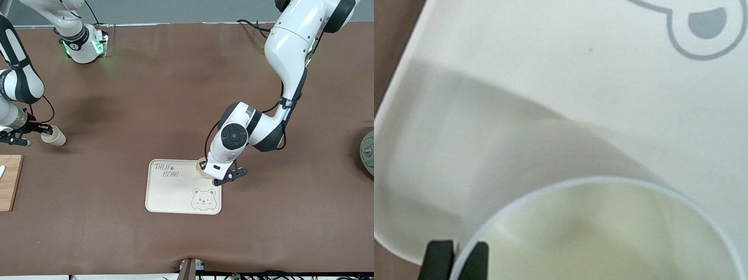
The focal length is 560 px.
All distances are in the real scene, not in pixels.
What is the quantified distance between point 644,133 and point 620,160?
0.046 meters

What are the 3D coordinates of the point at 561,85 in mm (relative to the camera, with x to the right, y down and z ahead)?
(0, -21, 218)

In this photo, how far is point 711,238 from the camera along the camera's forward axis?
6.32 inches

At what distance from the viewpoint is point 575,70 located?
0.217 m

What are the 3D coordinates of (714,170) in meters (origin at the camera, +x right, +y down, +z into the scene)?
(0.062, 0.012, 0.241)

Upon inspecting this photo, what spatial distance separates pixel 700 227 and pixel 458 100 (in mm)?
99

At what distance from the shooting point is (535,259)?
22.3cm

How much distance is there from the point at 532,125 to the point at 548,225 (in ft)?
0.133

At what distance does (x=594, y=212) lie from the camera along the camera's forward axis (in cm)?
22.6

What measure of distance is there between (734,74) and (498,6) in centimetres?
9.7

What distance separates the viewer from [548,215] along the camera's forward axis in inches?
8.89

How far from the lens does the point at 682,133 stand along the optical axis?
233 mm

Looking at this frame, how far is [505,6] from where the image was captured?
205 mm

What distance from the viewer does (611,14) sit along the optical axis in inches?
8.38

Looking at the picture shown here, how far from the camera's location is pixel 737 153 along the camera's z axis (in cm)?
24.0

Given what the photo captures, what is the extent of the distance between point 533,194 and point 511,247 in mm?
90

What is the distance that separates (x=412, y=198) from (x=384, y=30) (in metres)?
0.066

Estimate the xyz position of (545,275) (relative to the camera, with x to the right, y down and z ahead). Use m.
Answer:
(-0.007, 0.051, 0.219)
